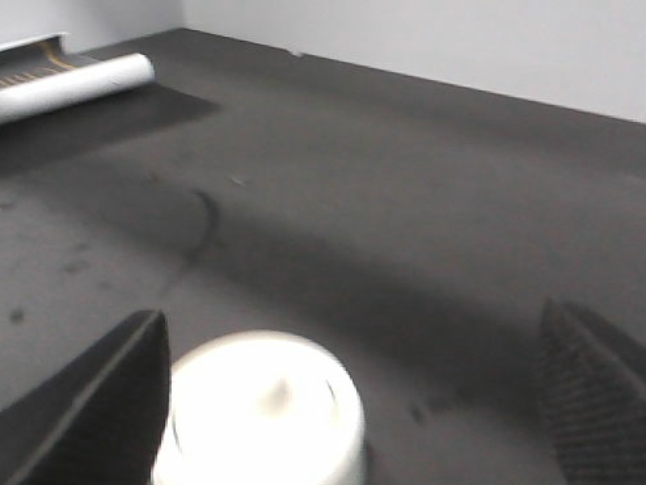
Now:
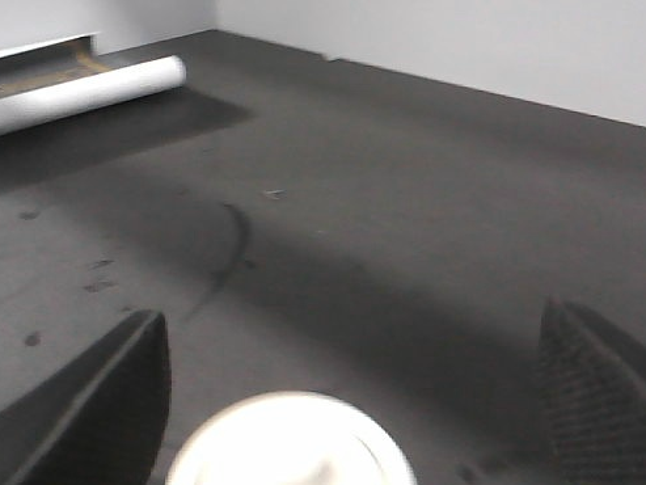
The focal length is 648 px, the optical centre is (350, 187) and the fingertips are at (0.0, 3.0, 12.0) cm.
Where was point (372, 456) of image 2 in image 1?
[328, 386]
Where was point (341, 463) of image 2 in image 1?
[298, 383]
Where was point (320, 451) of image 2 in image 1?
[280, 374]
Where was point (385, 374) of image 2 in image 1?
[346, 333]
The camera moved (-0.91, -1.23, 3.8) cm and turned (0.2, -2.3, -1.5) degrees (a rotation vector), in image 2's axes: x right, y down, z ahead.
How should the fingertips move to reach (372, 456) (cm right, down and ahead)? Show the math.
Same point in image 1: (328, 386)
Lens distortion: small
Without the rotation = (328, 386) rotated by (-0.2, 2.3, 1.5) degrees = (349, 388)
Disparity in y = 388 - 456 = -68 px
Pixels from centre = 388 - 187 = 201 px
Depth = (focal length · move down - pixels from centre · move ahead) / disparity = (648 · (-1.23) - 201 · 3.8) / (-68) = (-797.04 - 763.8) / (-68) = -1560.84 / (-68) = 23.0 cm
Right of the camera = (x - centre x) · depth / focal length = (372 - 350) · 23.0 / 648 = 0.8 cm
Down from the camera = (y - centre y) · depth / focal length = (456 - 187) · 23.0 / 648 = 9.5 cm
Offset = (right, down, depth) - fingertips = (0.8, 9.5, 23.0) - (0.0, 3.0, 12.0) = (0.8, 6.5, 11.0) cm
Between the fingers? no
